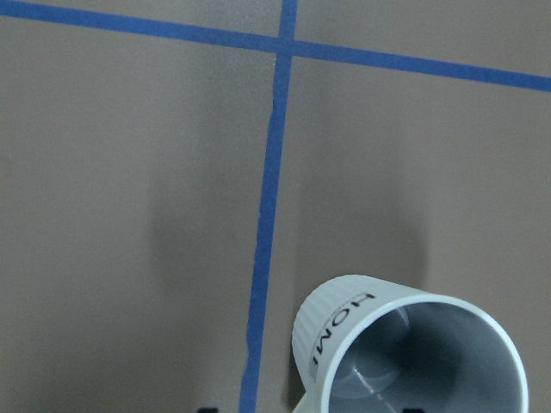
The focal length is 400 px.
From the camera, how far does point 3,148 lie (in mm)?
232

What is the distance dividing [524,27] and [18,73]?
32.9 centimetres

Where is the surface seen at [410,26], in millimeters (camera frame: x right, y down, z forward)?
(89, -119, 264)

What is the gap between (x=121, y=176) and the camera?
0.781ft

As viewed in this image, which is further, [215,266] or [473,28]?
[473,28]

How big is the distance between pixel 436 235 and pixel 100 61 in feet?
0.773

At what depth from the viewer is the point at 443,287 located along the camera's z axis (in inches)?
10.05

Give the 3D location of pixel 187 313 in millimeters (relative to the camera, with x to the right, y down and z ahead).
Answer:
(-53, 65, 237)

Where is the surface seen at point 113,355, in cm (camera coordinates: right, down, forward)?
(-9.5, 8.8, 23.1)

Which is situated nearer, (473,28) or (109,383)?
(109,383)

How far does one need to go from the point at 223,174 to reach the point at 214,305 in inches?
3.15

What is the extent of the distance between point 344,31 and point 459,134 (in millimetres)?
101

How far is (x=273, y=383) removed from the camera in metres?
0.240

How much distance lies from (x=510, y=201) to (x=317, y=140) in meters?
0.136

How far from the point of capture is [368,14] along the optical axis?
10.28 inches

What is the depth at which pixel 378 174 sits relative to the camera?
25.5 cm

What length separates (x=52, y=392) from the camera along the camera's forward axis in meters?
0.227

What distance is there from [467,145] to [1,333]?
0.307 m

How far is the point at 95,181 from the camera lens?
0.775 feet

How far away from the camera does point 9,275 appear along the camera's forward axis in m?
0.228
